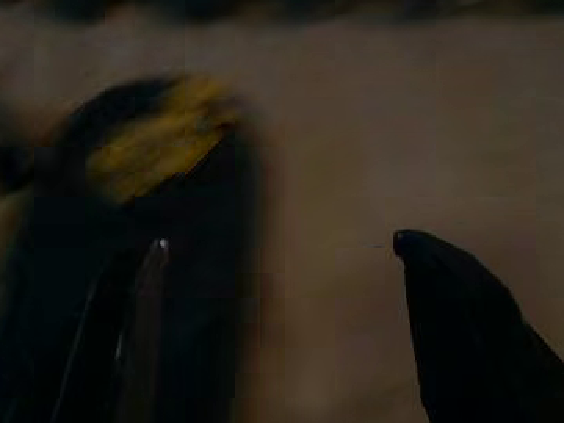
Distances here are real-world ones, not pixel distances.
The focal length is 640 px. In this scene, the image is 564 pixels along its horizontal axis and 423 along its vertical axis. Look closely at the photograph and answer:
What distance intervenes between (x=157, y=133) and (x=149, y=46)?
7.4 centimetres

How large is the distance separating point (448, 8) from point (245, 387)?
0.184 meters

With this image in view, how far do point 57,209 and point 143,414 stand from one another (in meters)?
0.135

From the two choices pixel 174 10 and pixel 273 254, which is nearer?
pixel 273 254

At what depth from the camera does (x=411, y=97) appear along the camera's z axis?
238 millimetres

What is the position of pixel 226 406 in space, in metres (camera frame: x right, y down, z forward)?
(-0.014, 0.046, 0.157)

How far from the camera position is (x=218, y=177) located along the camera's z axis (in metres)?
0.211

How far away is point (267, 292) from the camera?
0.184m

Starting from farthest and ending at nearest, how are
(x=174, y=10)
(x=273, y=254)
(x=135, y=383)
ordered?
(x=174, y=10) > (x=273, y=254) > (x=135, y=383)

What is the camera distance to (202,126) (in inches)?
8.86

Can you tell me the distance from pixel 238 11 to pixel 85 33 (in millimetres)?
74

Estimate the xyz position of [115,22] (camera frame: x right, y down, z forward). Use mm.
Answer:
(-79, -89, 293)

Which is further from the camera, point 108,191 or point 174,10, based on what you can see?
point 174,10

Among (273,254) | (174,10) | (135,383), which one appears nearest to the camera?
(135,383)

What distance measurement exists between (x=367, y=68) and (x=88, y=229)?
0.408 feet

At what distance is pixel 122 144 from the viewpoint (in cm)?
22.0

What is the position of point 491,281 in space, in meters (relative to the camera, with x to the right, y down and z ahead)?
(0.029, 0.009, 0.092)

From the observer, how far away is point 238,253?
0.190 metres

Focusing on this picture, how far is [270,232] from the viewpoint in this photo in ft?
0.657

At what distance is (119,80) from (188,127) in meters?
0.056

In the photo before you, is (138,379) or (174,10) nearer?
(138,379)

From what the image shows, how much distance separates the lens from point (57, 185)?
8.35 inches

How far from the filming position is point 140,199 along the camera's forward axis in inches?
8.03
